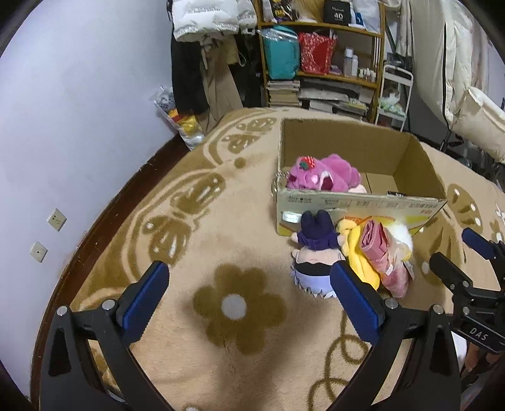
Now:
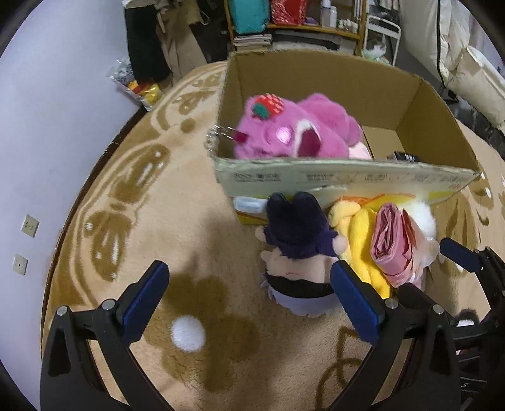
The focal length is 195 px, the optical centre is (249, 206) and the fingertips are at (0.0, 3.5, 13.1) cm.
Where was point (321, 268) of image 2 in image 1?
[330, 256]
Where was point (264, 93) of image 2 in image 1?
[306, 155]
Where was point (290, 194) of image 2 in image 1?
[315, 212]
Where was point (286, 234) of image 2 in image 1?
[311, 234]
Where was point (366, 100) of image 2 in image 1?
[369, 154]
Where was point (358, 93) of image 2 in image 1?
[363, 149]
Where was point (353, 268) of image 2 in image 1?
[350, 261]
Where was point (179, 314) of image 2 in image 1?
[228, 293]
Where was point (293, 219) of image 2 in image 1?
[316, 225]
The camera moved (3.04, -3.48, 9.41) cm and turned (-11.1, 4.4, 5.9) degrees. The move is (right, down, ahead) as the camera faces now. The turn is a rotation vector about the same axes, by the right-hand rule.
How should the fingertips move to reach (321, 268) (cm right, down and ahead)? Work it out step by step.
Match in image 1: (330, 256)
Lens distortion: small
Corrected for the turn = (330, 256) rotated by (11.1, -4.4, -5.9) degrees = (314, 209)
Disparity in y = 209 − 268 = -59 px
Pixels from centre = 209 − 206 = 3 px
Depth = (focal length × move down − pixels from centre × move ahead) ÷ disparity = (195 × (-3.48) − 3 × 9.41) ÷ (-59) = (-678.6 − 28.23) ÷ (-59) = -706.83 ÷ (-59) = 12.0 cm
Right of the camera ≈ 4.8 cm
Down from the camera ≈ 4.2 cm
From the fingertips = (right, down, depth) − fingertips = (4.8, 4.2, 12.0) − (0.0, 3.5, 13.1) = (4.8, 0.7, -1.1) cm
Between the fingers? maybe
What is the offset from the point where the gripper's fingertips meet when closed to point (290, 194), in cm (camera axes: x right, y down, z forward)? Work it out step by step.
Match in image 1: (315, 212)
Lens distortion: small
Corrected for the turn = (315, 212) rotated by (11.1, -4.4, -5.9) degrees = (298, 168)
Disparity in y = 168 − 194 = -26 px
Pixels from centre = 168 − 206 = -38 px
Depth = (focal length × move down − pixels from centre × move ahead) ÷ disparity = (195 × (-3.48) − (-38) × 9.41) ÷ (-26) = (-678.6 − (-357.58)) ÷ (-26) = -321.02 ÷ (-26) = 12.3 cm
Right of the camera = (x − centre x) × depth ÷ focal length = (290 − 249) × 12.3 ÷ 195 = 2.6 cm
Down from the camera = (y − centre y) × depth ÷ focal length = (194 − 206) × 12.3 ÷ 195 = -0.8 cm
From the fingertips = (right, down, depth) − fingertips = (2.6, -0.8, 12.3) − (0.0, 3.5, 13.1) = (2.6, -4.3, -0.8) cm
Between the fingers? no
